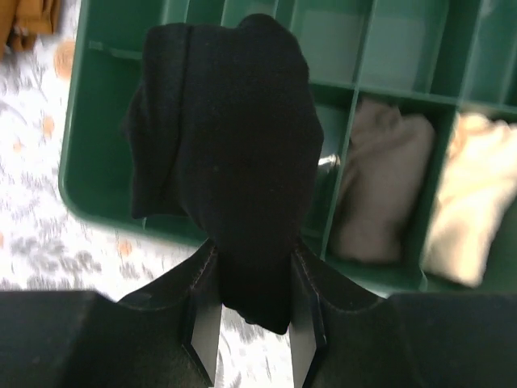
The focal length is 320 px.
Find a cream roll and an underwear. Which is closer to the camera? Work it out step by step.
Cream roll: at (468, 210), depth ≈ 19.1 cm
Underwear: at (226, 153), depth ≈ 10.3 cm
Comparison: 10.3 < 19.1
Answer: underwear
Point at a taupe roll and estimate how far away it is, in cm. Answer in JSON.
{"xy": [376, 186], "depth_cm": 20.4}
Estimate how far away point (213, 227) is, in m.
0.107
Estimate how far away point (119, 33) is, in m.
0.226
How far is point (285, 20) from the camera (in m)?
0.251
